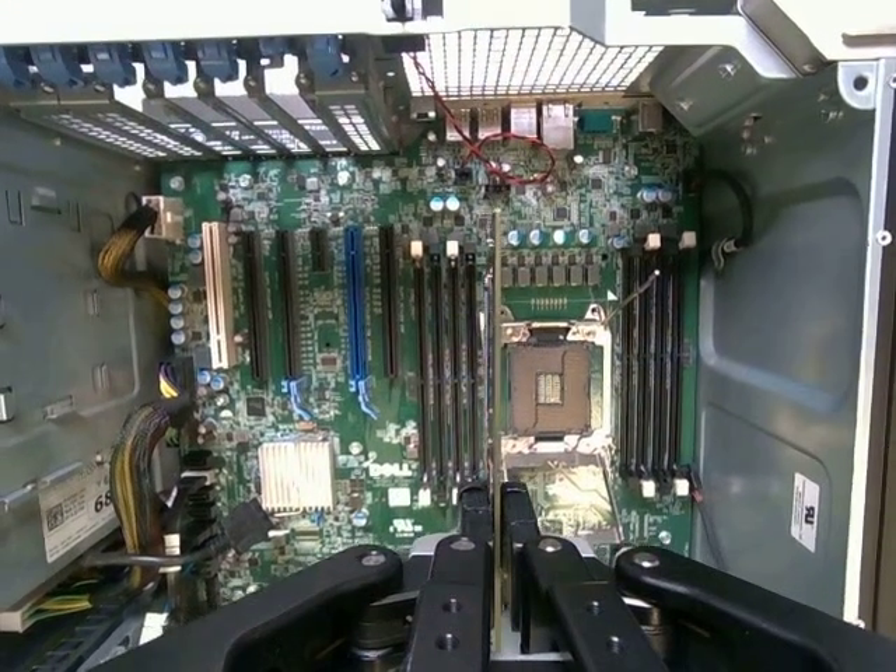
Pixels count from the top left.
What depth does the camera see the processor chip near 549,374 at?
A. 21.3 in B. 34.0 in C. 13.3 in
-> C
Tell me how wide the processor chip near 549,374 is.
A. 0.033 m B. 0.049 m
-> B
